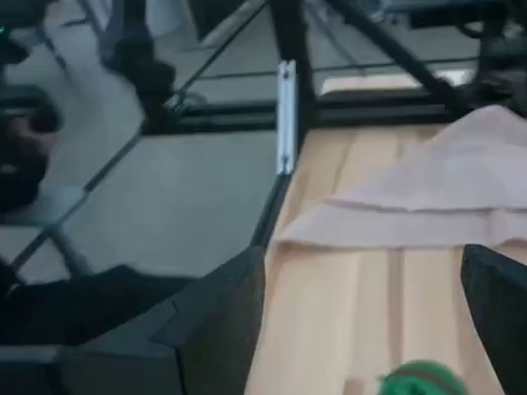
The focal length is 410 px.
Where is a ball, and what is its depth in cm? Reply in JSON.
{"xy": [421, 393], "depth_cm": 23.6}
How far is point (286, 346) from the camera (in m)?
0.337
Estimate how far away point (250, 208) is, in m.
1.866
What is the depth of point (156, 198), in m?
2.032
